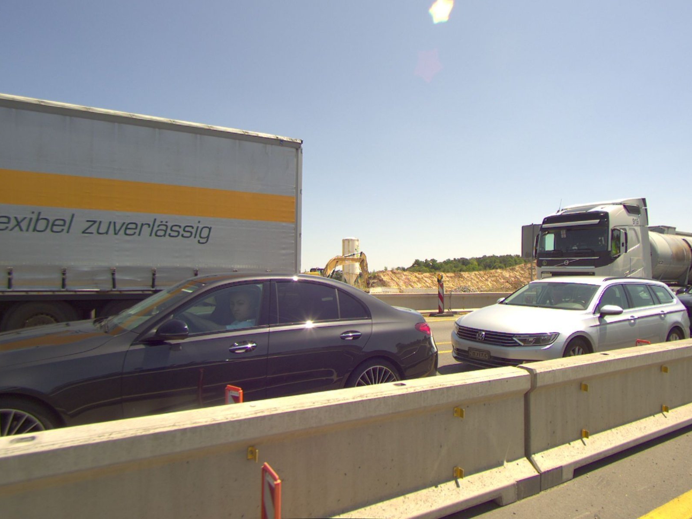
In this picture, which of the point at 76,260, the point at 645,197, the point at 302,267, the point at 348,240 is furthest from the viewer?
the point at 348,240

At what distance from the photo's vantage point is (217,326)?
3.74 meters

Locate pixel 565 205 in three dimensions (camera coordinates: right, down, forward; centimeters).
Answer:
(786, -185, 1544)

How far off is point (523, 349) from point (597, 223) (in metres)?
9.78

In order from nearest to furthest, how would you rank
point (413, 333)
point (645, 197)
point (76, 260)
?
point (413, 333) < point (76, 260) < point (645, 197)

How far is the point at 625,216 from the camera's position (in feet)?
44.6

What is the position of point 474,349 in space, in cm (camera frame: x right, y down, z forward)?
(180, 122, 603)

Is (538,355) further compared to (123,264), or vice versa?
(123,264)

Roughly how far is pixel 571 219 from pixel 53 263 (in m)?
14.2

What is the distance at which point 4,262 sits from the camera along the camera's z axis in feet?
20.9

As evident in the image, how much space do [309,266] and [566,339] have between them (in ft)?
15.8

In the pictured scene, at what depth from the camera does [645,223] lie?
14207 millimetres

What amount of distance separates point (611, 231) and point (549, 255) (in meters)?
1.91

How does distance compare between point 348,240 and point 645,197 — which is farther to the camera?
point 348,240

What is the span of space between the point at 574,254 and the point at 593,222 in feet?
3.65

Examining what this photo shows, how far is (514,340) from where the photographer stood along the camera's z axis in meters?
5.57

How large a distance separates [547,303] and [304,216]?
475 cm

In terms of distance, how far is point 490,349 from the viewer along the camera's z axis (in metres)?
5.81

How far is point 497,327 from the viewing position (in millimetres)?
5798

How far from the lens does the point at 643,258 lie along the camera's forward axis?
1489cm

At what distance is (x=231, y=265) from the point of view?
797 centimetres

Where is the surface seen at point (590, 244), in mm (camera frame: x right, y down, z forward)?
(8746, -520, 15479)

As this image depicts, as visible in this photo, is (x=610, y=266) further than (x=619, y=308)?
Yes
